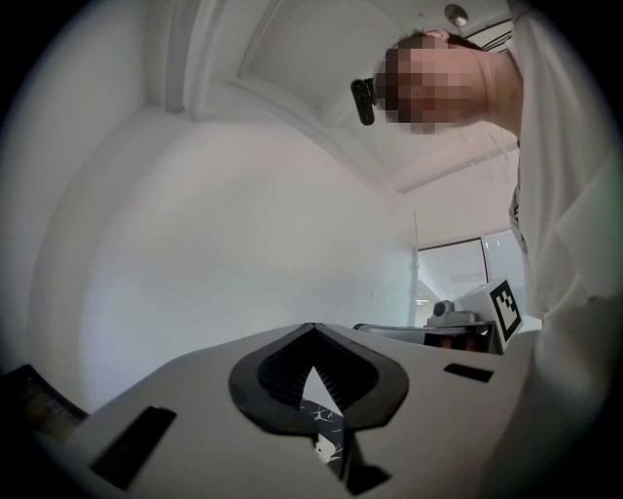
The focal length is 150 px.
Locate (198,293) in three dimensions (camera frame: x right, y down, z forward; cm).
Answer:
(-51.7, 20.1, 55.4)

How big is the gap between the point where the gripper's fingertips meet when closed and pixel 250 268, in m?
0.683

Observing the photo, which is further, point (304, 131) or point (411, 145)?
point (411, 145)

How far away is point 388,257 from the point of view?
1400 mm

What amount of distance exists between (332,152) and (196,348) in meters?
1.956

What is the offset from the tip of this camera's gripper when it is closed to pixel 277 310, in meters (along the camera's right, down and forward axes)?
(-0.191, 0.273, 0.633)

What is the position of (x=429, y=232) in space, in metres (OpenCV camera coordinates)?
(1.654, -0.242, 1.734)

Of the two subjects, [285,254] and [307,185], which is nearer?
[285,254]

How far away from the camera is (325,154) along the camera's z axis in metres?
1.206

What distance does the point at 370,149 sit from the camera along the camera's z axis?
6.078 feet

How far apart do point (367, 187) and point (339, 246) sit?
861 mm

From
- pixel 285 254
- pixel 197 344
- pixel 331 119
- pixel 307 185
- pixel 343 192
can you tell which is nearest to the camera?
pixel 197 344

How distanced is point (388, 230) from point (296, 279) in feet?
4.014

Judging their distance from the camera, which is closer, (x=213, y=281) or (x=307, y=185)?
(x=213, y=281)

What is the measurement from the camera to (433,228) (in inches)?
66.95

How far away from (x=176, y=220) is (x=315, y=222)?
31.60 inches

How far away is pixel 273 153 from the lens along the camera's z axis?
0.896 meters

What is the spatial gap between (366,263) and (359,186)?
78.4cm

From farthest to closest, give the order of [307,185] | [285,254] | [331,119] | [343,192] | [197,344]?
1. [331,119]
2. [343,192]
3. [307,185]
4. [285,254]
5. [197,344]

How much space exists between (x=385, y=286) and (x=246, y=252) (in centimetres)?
122.8

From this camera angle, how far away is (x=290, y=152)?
0.982 metres

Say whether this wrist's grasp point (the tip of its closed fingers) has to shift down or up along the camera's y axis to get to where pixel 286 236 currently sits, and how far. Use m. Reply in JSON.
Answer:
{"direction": "up", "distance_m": 0.132}

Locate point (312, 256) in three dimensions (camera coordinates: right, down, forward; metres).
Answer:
(0.006, 0.045, 0.926)

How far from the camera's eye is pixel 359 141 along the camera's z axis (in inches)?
70.34

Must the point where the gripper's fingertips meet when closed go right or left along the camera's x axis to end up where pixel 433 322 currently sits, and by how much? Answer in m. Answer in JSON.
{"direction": "right", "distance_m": 0.151}

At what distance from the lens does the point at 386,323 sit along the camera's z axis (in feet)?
3.932

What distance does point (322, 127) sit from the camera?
1.467 m
